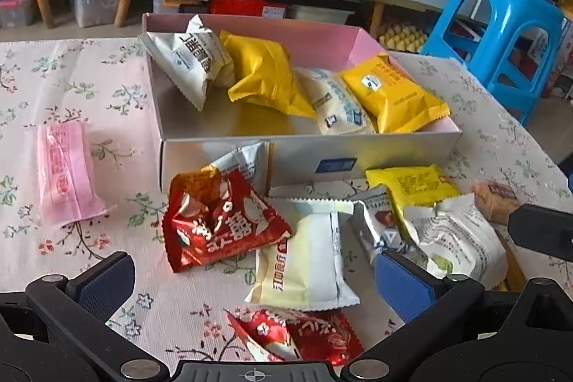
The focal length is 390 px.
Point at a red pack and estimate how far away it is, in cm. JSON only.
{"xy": [221, 223], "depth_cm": 20.5}
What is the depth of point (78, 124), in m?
0.256
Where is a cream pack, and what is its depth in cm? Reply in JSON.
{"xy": [299, 263], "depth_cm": 21.0}
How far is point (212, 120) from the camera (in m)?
0.315
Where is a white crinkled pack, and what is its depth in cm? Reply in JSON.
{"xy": [449, 240], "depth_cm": 22.0}
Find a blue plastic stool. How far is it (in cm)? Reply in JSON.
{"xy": [512, 46], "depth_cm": 91.6}
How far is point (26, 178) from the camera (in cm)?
24.1
